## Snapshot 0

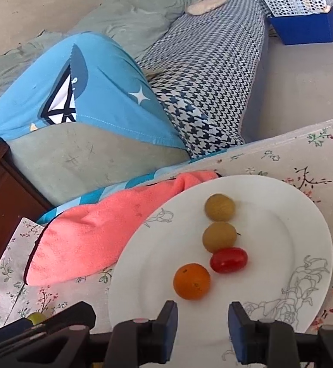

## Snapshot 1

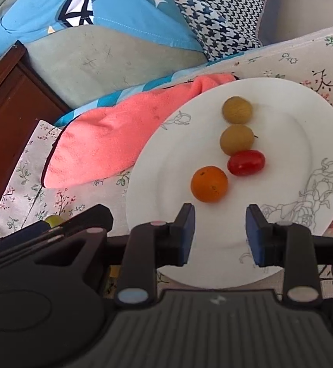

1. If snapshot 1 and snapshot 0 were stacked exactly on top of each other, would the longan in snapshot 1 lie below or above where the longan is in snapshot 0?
above
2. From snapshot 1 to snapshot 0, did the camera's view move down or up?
up
